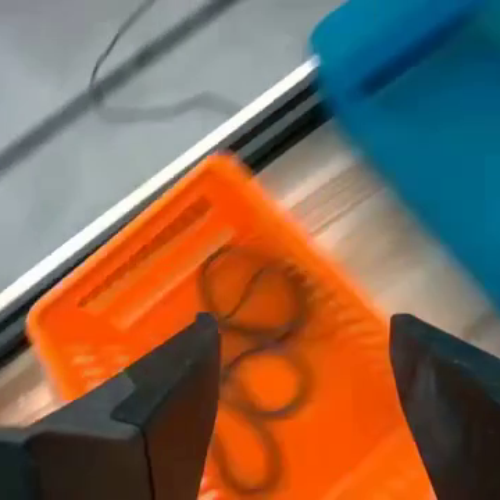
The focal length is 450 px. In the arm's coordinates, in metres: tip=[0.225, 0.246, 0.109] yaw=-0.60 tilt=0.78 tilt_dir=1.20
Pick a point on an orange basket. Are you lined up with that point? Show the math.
Orange basket: at (328, 449)
Spot straight below the gripper: (341, 385)
Error right in the picture ≈ -0.008 m
Error up in the picture ≈ -0.027 m
Picture right, in the arm's axes = (cos(yaw), sin(yaw)) = (cos(-0.60), sin(-0.60)) = (0.825, -0.565)
Picture up, in the arm's axes = (-sin(yaw), cos(yaw)) = (0.565, 0.825)
Move = error right × picture right + error up × picture up = -0.008 × (0.825, -0.565) + (-0.027) × (0.565, 0.825) = (-0.022, -0.018) m
Target = tip + move = (0.225, 0.246) + (-0.022, -0.018) = (0.203, 0.228) m
Length of the move = √((-0.022)² + (-0.018)²) = 0.028 m
Lined up (within 0.02 m)? 0.028 ≥ 0.02, so no
